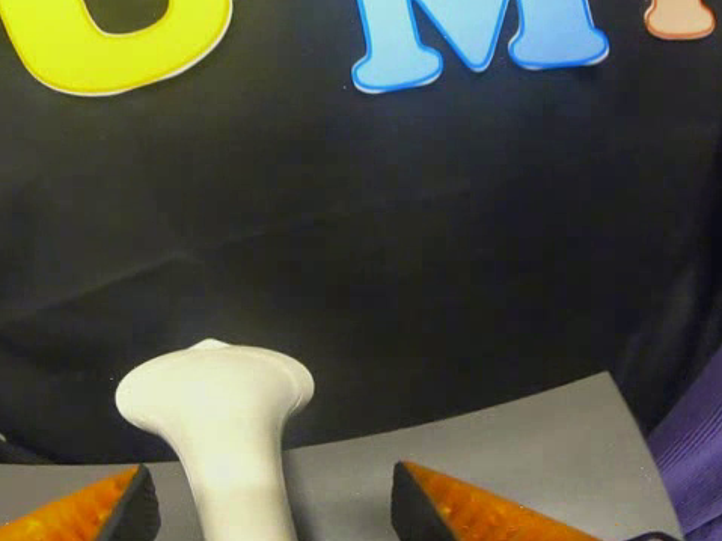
What's the front-to-back distance from pixel (x=513, y=41) to pixel (x=263, y=244), relative to the camera, in centimetres? Use a full sentence.
The depth gap between pixel (x=513, y=41) and the farther pixel (x=263, y=244) is 12.1cm.

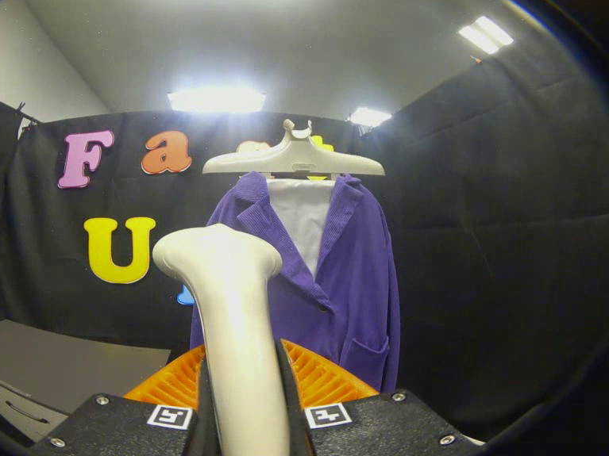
What's the front-to-back distance from the cream plastic steamer handle at (x=233, y=332) to the purple corduroy jacket at (x=344, y=277), relative to the camera, in centimetres? Use a full sentence.
The depth gap between the cream plastic steamer handle at (x=233, y=332) and the farther purple corduroy jacket at (x=344, y=277) is 34.3cm.

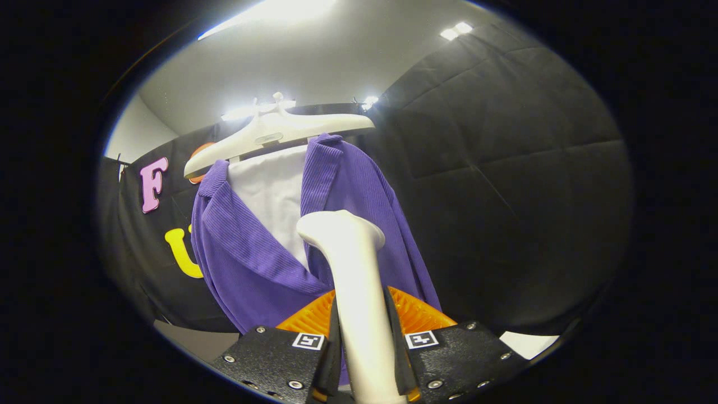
What's the front-to-back distance from the white garment steamer at (x=350, y=269) to the purple corduroy jacket at (x=252, y=264), relative to the camera, in centimetres? Use a full sentence.
The depth gap between the white garment steamer at (x=350, y=269) and the farther purple corduroy jacket at (x=252, y=264) is 7.1cm.

